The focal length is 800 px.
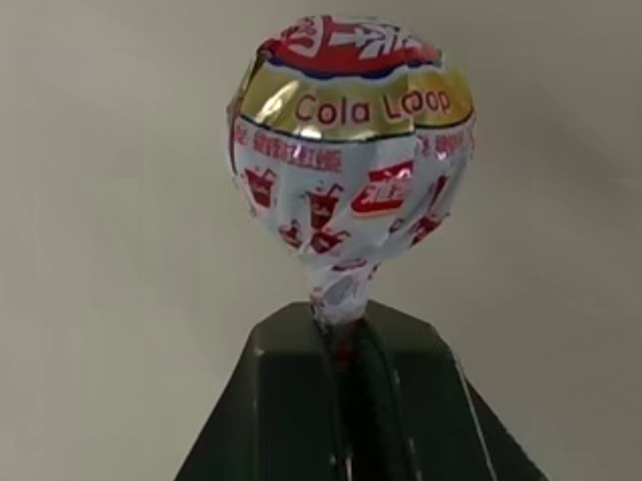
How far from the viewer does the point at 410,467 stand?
0.065 m

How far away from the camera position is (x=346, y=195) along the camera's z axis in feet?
0.273

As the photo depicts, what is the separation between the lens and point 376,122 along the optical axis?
8.2 cm

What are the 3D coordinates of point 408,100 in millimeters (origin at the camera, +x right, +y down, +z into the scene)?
(9, -14, 84)

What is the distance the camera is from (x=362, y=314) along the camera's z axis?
0.091 m

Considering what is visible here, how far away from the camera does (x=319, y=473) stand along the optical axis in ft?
0.207

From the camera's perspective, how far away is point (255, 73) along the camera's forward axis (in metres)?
0.089

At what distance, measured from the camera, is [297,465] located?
0.210ft

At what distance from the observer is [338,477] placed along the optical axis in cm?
6.3

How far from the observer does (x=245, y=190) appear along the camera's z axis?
0.090 metres
